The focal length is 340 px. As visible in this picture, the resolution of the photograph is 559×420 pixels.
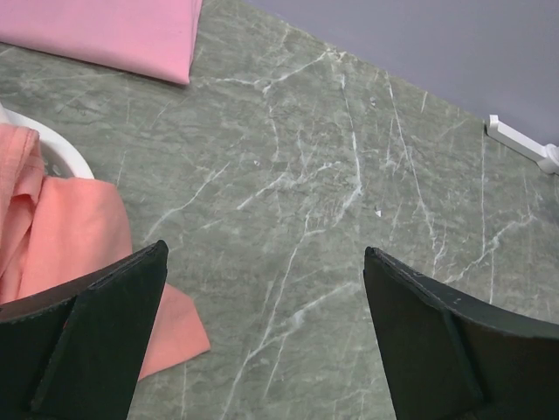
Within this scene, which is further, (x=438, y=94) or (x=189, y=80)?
(x=438, y=94)

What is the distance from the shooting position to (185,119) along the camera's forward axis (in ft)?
1.267

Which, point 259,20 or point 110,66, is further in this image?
point 259,20

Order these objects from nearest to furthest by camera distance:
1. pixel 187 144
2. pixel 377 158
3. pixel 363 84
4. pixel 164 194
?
pixel 164 194
pixel 187 144
pixel 377 158
pixel 363 84

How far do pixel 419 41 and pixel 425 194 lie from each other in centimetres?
25.2

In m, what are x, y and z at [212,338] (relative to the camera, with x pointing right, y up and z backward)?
(-0.060, -0.114, -0.309)

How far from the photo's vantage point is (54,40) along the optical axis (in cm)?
33.5

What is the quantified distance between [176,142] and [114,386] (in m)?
0.303

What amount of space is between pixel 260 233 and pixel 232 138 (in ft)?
0.391

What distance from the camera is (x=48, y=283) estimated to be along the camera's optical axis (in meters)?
0.196

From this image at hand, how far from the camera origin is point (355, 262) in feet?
1.337

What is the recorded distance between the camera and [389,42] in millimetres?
552

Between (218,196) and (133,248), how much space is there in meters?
0.102

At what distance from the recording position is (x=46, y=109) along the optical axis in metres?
0.325

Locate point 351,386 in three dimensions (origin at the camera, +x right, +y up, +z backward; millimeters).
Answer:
(75, -177, -346)

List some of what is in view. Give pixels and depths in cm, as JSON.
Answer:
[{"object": "marble", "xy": [188, 219], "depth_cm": 34.3}]

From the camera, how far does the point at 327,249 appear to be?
39.8 centimetres

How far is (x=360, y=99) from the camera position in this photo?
533 mm
